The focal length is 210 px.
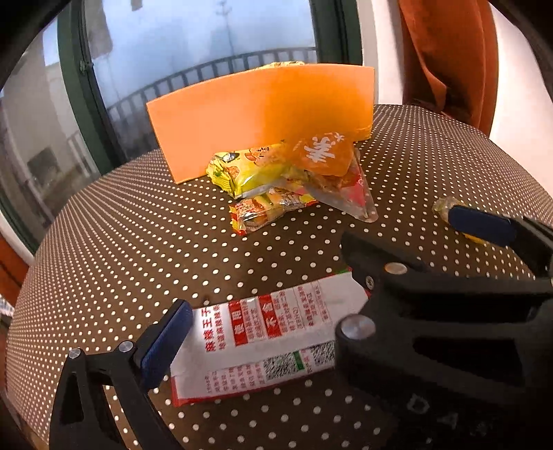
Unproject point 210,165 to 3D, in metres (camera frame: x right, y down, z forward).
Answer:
(-0.075, -0.082, 0.213)

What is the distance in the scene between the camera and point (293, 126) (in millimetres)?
234

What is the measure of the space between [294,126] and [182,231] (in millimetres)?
178

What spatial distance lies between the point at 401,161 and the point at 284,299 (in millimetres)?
231

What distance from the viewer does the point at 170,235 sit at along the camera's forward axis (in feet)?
0.603

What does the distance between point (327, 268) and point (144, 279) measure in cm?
14.8

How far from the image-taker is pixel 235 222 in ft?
0.525

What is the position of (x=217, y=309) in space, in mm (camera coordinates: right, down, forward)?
(-35, 39, 113)

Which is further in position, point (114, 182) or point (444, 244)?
point (114, 182)

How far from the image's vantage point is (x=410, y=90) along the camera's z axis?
0.432 m

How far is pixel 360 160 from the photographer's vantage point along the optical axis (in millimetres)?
232

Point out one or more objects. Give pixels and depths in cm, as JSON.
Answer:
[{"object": "dotted counter", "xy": [121, 242], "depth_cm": 19.0}]

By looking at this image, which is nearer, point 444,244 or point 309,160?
point 444,244

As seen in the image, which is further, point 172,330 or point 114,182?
point 114,182

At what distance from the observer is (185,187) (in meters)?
0.243

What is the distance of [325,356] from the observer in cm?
9.5

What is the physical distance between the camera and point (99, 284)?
6.05 inches

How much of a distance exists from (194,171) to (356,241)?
228mm
